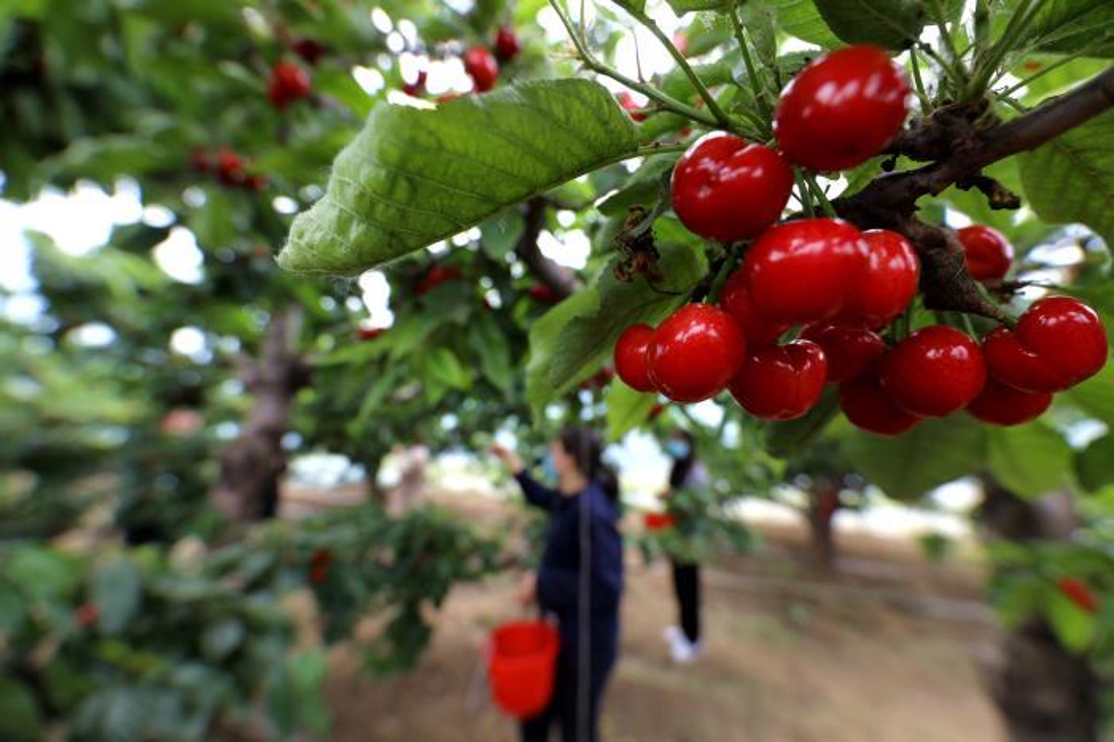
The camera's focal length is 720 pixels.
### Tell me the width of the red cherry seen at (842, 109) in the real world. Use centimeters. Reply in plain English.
To fit around the red cherry seen at (842, 109), the fingers should spread 2.4 centimeters.

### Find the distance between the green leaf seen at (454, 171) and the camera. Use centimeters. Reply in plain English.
In this image, the depth of the green leaf seen at (454, 171) is roughly 13.8 centimeters.

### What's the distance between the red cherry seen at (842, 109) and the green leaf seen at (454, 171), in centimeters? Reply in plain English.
The segment joining the red cherry seen at (842, 109) and the green leaf seen at (454, 171) has a length of 7.0 centimeters.

